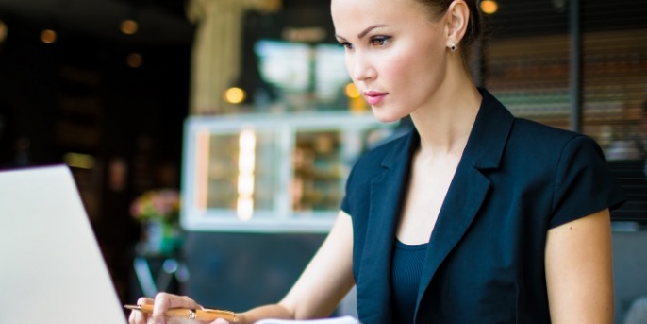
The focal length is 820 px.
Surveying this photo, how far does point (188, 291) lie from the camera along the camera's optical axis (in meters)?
7.14

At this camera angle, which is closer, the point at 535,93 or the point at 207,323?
the point at 207,323

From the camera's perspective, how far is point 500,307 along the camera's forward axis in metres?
1.20

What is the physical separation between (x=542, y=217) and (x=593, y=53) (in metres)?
3.36

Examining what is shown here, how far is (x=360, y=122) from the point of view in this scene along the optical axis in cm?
664

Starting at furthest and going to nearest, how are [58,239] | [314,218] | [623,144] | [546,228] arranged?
[314,218]
[623,144]
[546,228]
[58,239]

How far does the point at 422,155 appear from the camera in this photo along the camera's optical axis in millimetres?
1445

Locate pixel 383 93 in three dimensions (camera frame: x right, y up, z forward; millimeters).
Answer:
(91, 105, 1245)

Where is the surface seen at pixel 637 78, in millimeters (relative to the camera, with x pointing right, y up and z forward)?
(1598, 423, 4186)

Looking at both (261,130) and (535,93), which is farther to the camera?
(261,130)

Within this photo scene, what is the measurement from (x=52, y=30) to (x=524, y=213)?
1014cm

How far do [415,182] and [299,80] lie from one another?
6.89m

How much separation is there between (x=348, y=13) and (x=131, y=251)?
840 centimetres

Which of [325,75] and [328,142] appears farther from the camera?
[325,75]

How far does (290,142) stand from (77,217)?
6.11 meters

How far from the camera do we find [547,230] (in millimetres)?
1202

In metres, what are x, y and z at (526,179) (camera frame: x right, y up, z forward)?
(0.31, -0.03, 1.23)

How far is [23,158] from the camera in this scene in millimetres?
9983

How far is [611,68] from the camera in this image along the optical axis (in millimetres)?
4264

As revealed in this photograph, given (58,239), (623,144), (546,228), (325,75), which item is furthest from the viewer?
(325,75)

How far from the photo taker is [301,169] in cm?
691

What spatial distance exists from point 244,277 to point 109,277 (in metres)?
5.80

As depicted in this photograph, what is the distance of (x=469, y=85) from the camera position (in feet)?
4.55
